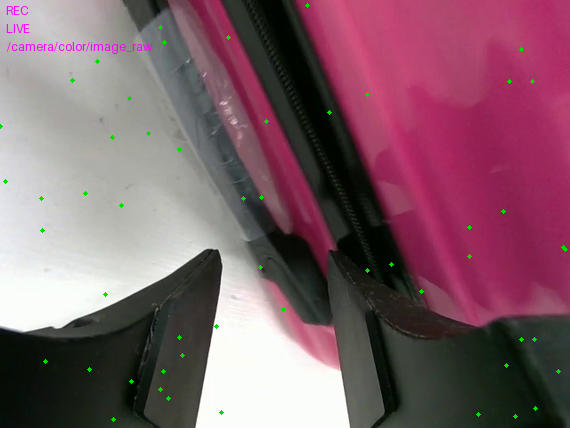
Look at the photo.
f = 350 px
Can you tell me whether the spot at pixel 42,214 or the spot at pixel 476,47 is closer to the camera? The nearer one is the spot at pixel 476,47.
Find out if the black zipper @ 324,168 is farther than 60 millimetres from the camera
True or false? true
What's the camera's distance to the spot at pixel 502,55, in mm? I'd estimate 101 millimetres.
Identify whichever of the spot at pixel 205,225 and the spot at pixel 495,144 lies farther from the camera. Looks like the spot at pixel 205,225.
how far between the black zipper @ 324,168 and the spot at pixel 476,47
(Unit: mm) Roughly 71 millimetres.
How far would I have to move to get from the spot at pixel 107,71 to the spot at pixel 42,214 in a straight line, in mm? It's about 86 millimetres.
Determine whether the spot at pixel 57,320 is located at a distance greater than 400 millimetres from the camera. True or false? false
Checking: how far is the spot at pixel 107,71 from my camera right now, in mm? That's 192 millimetres.
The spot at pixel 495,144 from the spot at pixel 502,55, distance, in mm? Roughly 27 millimetres.
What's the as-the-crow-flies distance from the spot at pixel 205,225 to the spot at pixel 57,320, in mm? Looks like 91 millimetres.
